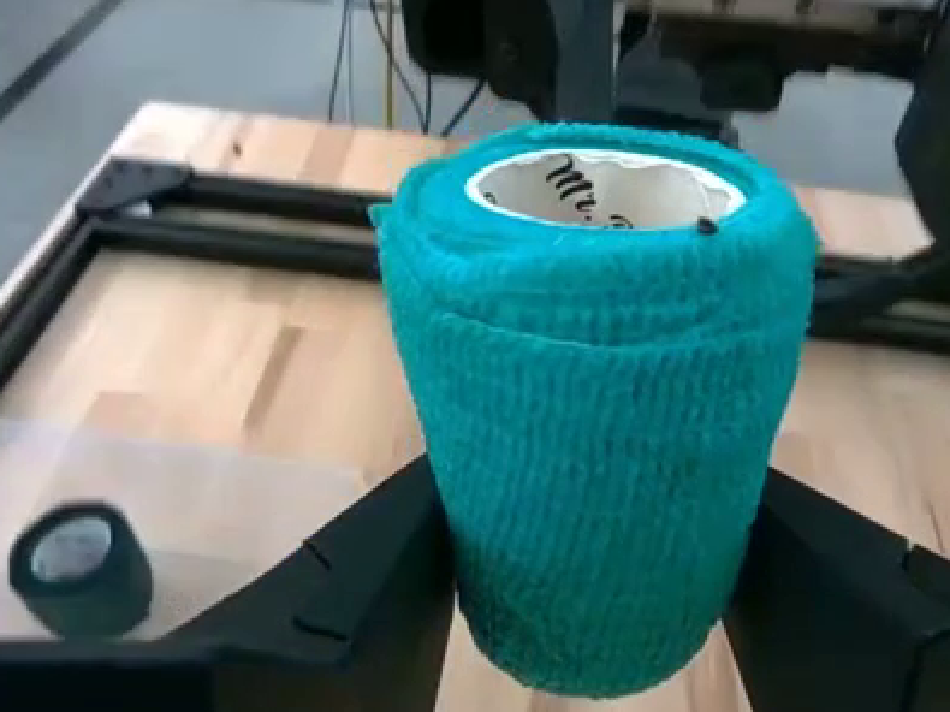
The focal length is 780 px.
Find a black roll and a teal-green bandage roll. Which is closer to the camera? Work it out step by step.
Black roll: pixel (75, 566), depth ≈ 32.2 cm
Teal-green bandage roll: pixel (597, 381), depth ≈ 6.5 cm
Compare the depths: 6.5 < 32.2
Closer to the camera: teal-green bandage roll
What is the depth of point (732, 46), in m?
0.209
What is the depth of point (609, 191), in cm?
8.8
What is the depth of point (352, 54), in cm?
235.9
